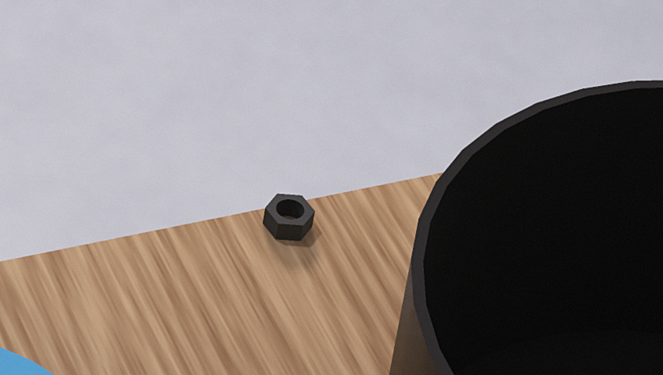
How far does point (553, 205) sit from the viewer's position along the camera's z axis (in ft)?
2.262

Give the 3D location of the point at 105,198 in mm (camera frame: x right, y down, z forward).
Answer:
(-147, 7, 1649)

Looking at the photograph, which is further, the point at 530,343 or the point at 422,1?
the point at 422,1

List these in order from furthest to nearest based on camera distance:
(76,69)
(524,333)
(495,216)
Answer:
(76,69) > (524,333) > (495,216)

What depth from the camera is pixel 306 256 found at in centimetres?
74.4

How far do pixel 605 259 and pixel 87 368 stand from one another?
0.147m

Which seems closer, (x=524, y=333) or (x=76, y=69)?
(x=524, y=333)

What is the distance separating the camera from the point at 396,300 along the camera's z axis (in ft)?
2.414

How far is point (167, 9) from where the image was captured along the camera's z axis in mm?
1798

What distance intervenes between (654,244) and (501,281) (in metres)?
0.047

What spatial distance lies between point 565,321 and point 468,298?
0.152ft

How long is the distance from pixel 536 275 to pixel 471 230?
0.152ft

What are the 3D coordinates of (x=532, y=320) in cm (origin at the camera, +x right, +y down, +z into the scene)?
(5.7, 3.8, 72.0)

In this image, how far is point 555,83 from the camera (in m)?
1.798

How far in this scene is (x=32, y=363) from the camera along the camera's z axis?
666 mm

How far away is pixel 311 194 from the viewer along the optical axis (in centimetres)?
168.0

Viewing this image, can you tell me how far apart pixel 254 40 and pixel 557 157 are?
112.1 cm

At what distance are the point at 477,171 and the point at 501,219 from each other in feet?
0.103

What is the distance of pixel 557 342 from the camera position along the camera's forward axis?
72.7 centimetres

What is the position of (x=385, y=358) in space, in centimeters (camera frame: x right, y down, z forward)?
(1.5, 4.8, 71.8)

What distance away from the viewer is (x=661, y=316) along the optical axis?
0.730 metres

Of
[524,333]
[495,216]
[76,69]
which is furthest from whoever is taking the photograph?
[76,69]
